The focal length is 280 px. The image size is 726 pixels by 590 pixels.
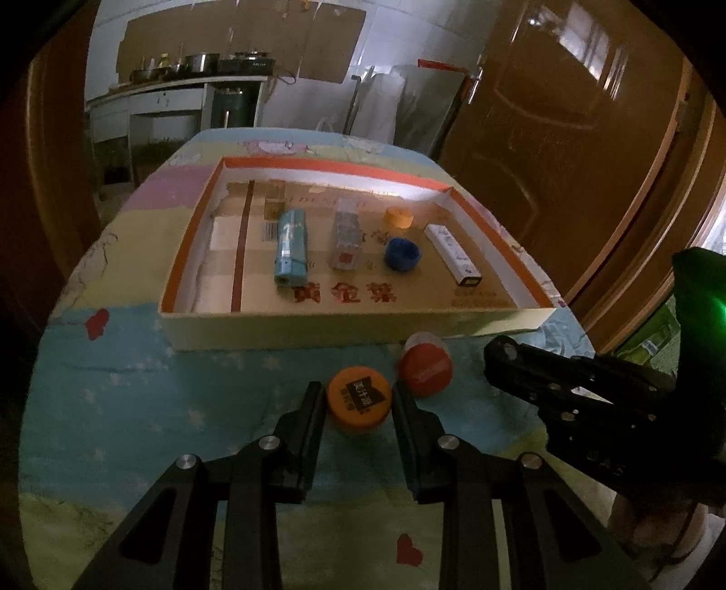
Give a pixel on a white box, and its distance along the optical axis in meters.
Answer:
(454, 254), 0.249 meters

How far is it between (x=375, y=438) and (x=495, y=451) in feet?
0.26

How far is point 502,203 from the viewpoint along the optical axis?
0.72 m

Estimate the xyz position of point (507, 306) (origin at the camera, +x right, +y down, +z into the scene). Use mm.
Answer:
(143, -11, 246)

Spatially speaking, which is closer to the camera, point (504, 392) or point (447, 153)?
point (504, 392)

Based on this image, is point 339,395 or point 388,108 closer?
point 339,395

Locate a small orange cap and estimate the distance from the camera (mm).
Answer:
(398,217), 268 mm

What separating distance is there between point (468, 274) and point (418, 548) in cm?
21.6

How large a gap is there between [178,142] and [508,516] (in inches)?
82.82

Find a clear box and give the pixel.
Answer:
(347, 238)

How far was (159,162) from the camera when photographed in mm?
1233

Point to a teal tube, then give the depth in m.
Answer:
(293, 248), 0.193 m

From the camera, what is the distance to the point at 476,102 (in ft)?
2.50

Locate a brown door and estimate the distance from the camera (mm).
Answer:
(567, 136), 441 mm

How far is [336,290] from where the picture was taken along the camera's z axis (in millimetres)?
196

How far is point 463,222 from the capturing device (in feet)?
1.06

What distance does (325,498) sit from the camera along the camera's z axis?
11.0 centimetres

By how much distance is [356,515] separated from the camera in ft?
0.35

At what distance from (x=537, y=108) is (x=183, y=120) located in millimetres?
1880

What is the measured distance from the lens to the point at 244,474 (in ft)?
0.20

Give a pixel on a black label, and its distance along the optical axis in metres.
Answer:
(359, 397), 0.120 metres

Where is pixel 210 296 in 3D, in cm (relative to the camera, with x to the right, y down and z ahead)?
(-9.9, -1.4, 16.4)

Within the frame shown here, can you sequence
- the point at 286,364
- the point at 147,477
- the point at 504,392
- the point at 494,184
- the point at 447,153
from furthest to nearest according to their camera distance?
1. the point at 447,153
2. the point at 494,184
3. the point at 504,392
4. the point at 286,364
5. the point at 147,477
